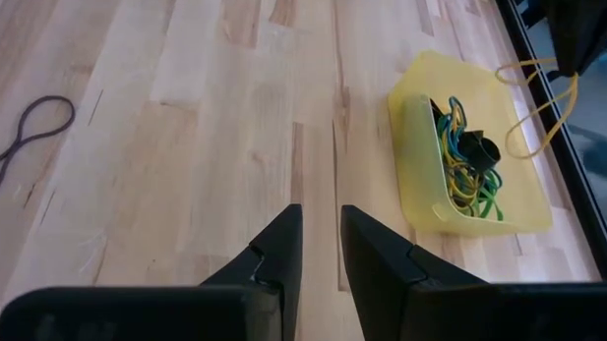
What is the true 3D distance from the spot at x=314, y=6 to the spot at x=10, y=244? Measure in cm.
38.2 cm.

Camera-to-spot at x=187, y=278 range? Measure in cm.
22.5 cm.

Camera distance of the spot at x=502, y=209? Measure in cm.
33.7 cm.

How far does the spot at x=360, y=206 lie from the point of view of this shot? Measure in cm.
30.5 cm.

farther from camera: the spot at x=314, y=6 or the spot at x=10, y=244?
The spot at x=314, y=6.

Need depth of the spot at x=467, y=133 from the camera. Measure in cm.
36.0 cm.

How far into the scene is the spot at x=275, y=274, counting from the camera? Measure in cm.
6.1 cm.

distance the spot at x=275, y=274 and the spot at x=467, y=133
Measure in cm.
36.0 cm.

